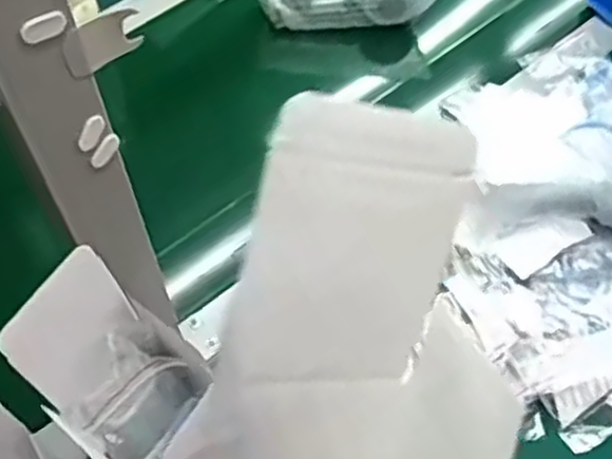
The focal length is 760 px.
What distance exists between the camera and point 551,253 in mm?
634

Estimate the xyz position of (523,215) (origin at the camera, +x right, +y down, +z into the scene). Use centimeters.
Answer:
(18.6, -1.2, 65.5)

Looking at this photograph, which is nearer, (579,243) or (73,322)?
(73,322)

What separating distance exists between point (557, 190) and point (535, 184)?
0.019 metres

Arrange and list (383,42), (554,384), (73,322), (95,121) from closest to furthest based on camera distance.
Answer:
(95,121), (73,322), (554,384), (383,42)

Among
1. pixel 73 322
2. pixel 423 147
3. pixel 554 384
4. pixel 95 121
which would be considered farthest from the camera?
pixel 554 384

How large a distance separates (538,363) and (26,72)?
17.56 inches

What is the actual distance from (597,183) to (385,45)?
30.4cm

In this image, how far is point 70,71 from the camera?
11.87 inches

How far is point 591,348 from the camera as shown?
1.945 feet

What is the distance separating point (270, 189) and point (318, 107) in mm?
24

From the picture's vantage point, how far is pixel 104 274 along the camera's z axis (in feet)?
1.332

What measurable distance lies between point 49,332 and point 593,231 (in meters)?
0.457

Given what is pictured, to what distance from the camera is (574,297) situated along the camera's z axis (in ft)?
2.038

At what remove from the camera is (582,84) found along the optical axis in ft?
2.432

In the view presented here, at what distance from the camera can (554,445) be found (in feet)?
1.885

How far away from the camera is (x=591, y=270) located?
24.67 inches

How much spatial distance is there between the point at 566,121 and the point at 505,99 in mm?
58

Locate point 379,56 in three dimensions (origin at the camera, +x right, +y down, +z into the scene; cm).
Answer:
(8.0, -19.0, 83.7)

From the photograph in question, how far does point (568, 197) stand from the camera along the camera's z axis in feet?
2.091

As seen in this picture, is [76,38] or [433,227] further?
[76,38]

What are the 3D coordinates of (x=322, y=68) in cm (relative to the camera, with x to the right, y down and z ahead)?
(1.8, -18.0, 84.8)

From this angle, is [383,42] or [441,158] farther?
[383,42]
